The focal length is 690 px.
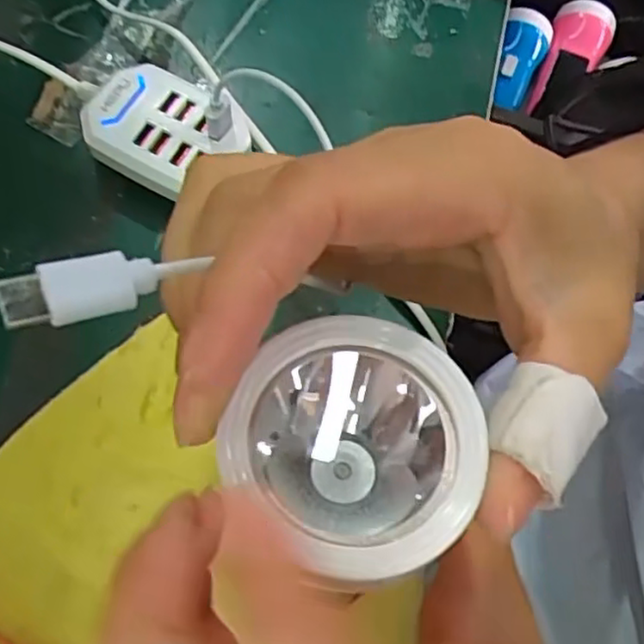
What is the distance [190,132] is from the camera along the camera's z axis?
12.38 inches

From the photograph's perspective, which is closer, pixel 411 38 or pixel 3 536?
pixel 3 536

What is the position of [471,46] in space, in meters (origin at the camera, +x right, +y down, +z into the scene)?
(0.080, -0.148, 0.372)

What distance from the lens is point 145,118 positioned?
12.40 inches

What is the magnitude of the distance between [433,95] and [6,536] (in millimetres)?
290

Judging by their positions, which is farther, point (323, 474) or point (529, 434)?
point (323, 474)

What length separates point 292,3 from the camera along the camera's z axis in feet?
1.239

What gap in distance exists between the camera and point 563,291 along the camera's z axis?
0.495ft

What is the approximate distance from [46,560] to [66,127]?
0.660ft

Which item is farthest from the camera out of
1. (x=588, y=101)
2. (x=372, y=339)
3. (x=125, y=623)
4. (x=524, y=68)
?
(x=524, y=68)

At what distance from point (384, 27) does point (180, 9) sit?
0.361 feet

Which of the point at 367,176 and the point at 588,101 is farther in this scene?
the point at 588,101

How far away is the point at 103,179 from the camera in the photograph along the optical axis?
32.9 centimetres

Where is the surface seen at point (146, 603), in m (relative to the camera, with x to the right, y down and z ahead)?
(-0.031, 0.049, 0.120)

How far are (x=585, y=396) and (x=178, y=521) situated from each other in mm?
84

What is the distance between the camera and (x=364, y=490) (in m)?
0.157

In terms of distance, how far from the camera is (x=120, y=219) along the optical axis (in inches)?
12.71

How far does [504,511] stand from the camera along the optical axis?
0.128 meters

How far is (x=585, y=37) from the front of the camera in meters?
0.603

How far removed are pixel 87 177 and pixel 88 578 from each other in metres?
0.181

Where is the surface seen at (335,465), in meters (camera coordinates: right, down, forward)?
(0.003, 0.033, 0.160)

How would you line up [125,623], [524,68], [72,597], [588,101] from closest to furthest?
[125,623] < [72,597] < [588,101] < [524,68]

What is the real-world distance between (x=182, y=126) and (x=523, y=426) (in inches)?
9.31
